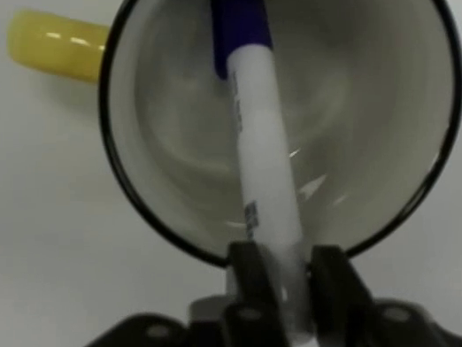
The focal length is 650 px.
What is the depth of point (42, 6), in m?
0.24
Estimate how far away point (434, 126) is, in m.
0.18
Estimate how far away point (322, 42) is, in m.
0.24
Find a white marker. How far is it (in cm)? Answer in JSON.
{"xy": [266, 138], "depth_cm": 19.1}
